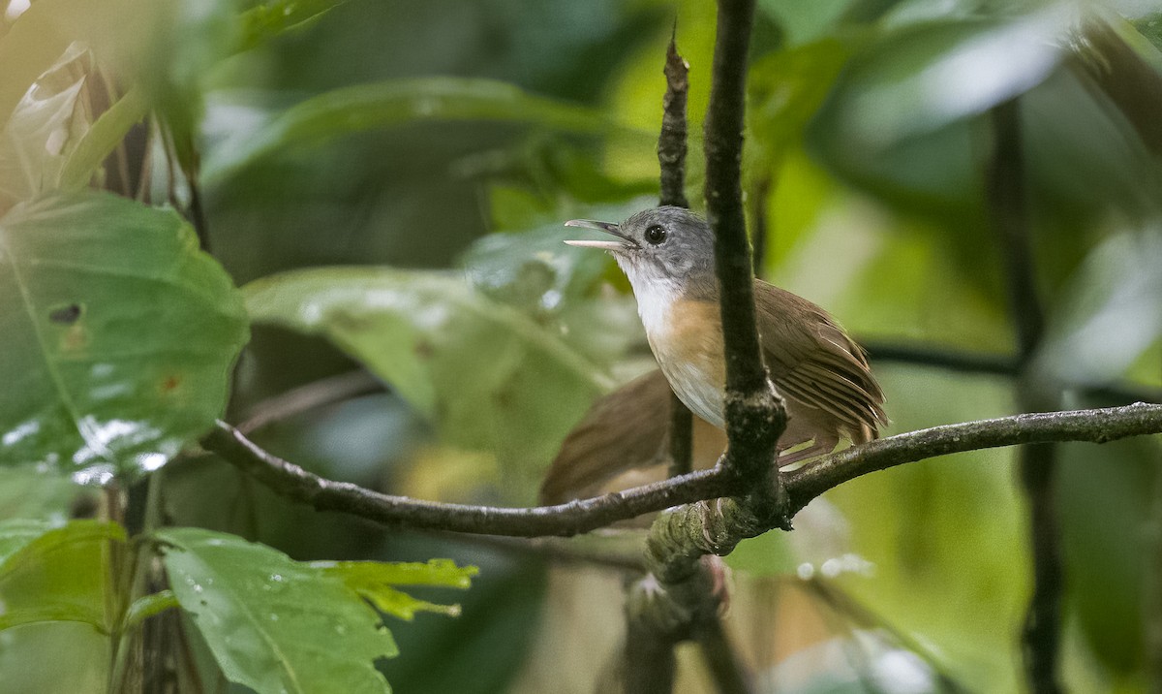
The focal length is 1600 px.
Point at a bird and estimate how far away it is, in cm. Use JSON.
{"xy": [697, 338], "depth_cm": 48.7}
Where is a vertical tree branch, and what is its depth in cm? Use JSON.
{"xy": [675, 199], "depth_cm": 51.1}
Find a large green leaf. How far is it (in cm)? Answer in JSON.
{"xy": [403, 111], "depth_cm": 70.9}
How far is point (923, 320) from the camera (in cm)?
91.9
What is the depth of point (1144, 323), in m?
0.786
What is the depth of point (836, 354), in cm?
47.4
